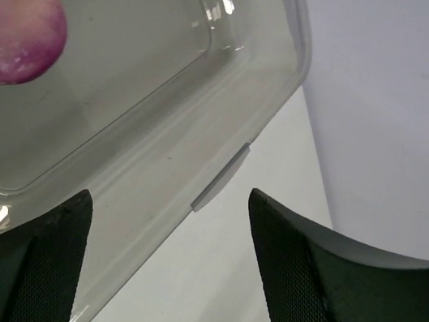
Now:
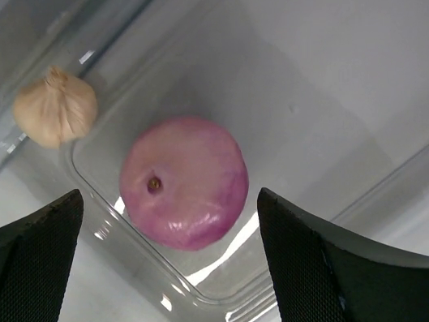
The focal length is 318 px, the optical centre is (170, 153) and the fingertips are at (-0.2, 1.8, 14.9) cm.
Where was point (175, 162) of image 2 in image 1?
out of view
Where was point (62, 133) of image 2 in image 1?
out of view
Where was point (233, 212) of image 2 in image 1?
[59, 44]
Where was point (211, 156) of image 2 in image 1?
out of view
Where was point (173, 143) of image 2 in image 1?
out of view
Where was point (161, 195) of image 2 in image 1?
out of view
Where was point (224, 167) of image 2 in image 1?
out of view
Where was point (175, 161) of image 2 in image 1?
out of view
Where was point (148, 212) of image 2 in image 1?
out of view
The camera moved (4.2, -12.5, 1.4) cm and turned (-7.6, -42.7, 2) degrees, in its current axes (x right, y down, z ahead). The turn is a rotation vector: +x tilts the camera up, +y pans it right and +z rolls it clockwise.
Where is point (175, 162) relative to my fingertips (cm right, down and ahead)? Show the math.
Match in image 1: out of view, so can't triangulate
Estimated depth ≈ 16.4 cm
Right of the camera = (x - centre x) × depth / focal length = (175 - 170) × 16.4 / 318 = 0.3 cm
Down from the camera = (y - centre y) × depth / focal length = (162 - 153) × 16.4 / 318 = 0.5 cm
From the fingertips = (right, down, depth) - fingertips = (0.3, 0.5, 16.4) - (-0.2, 1.8, 14.9) = (0.5, -1.3, 1.5) cm
Is that point where the fingertips would close? no
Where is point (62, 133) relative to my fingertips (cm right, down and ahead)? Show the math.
Match in image 1: out of view, so can't triangulate
Estimated depth ≈ 18.3 cm
Right of the camera = (x - centre x) × depth / focal length = (62 - 170) × 18.3 / 318 = -6.2 cm
Down from the camera = (y - centre y) × depth / focal length = (133 - 153) × 18.3 / 318 = -1.2 cm
From the fingertips = (right, down, depth) - fingertips = (-6.2, -1.2, 18.3) - (-0.2, 1.8, 14.9) = (-6.0, -3.0, 3.4) cm
Is that point where the fingertips would close? no
